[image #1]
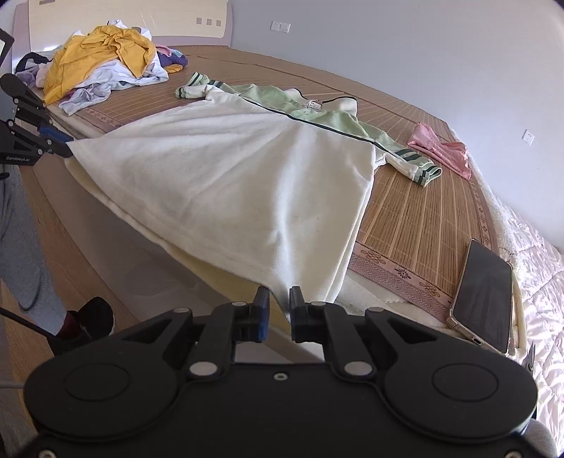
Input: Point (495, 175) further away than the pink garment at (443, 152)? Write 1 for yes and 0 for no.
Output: 1
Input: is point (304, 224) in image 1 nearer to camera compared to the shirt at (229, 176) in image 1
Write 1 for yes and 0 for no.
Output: 1
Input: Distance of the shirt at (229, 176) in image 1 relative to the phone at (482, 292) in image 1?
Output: 29.3 centimeters
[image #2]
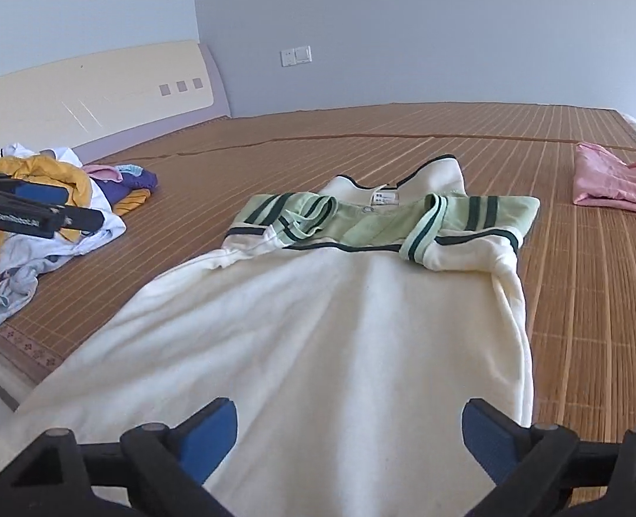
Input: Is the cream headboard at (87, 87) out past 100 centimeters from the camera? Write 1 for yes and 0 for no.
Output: 1
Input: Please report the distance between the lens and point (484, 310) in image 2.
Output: 27.9 centimeters
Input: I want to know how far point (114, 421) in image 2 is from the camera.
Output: 25.3 centimeters
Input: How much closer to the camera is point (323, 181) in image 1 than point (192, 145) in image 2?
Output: 120.2 centimeters
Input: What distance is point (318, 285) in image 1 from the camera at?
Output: 18.5 centimeters
